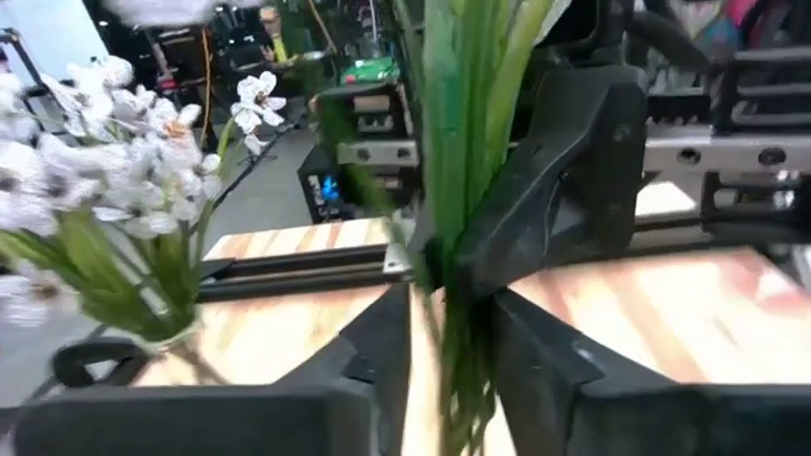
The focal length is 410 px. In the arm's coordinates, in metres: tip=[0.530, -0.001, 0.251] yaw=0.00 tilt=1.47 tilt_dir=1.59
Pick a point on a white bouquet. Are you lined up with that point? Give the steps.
White bouquet: at (95, 179)
Where the gripper would land if it went straight down: (447, 303)
Offset right in the image ≈ -0.151 m
Offset up in the image ≈ 0.086 m
Image right, in the arm's axes = (cos(yaw), sin(yaw)) = (cos(0.00), sin(0.00)) = (1.000, 0.000)
Image up, in the arm's axes = (-sin(yaw), cos(yaw)) = (0.000, 1.000)
Move = offset right × image right + offset up × image up = -0.151 × (1.000, 0.000) + 0.086 × (0.000, 1.000) = (-0.151, 0.086) m
Target = tip + move = (0.530, -0.001) + (-0.151, 0.086) = (0.379, 0.085) m
Length of the move = √((-0.151)² + 0.086²) = 0.174 m
Lined up (within 0.02 m)? 0.174 ≥ 0.02, so no
